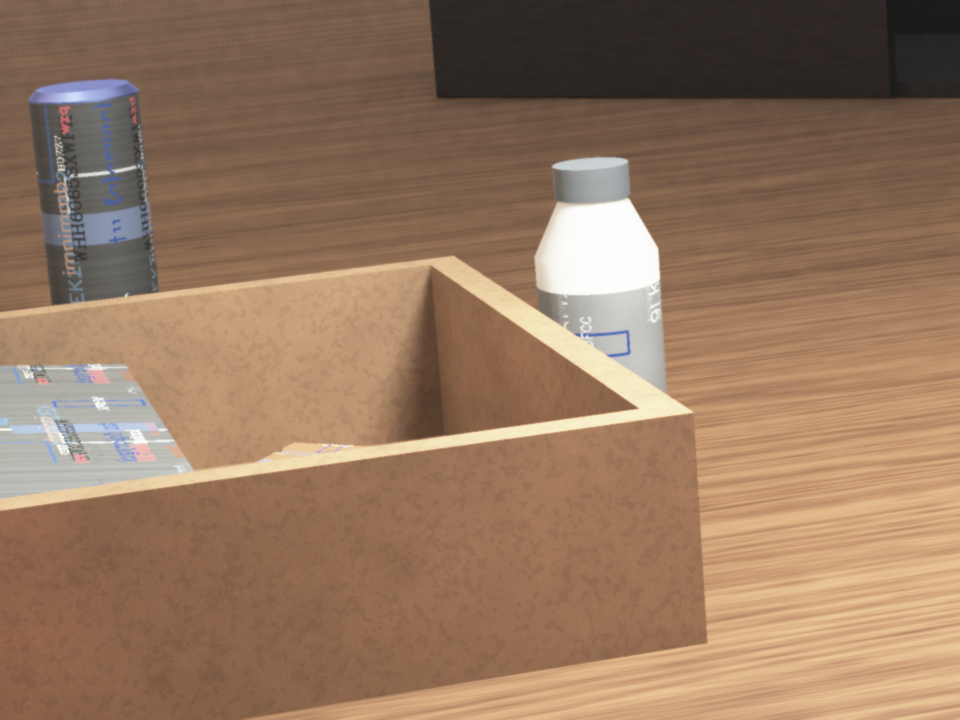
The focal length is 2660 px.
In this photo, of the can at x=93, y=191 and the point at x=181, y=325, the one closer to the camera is the point at x=181, y=325.
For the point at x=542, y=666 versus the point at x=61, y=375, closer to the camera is the point at x=542, y=666.
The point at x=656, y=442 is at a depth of 816 millimetres.
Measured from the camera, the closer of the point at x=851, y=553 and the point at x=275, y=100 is the point at x=851, y=553.
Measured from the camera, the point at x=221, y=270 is 1519 millimetres away.
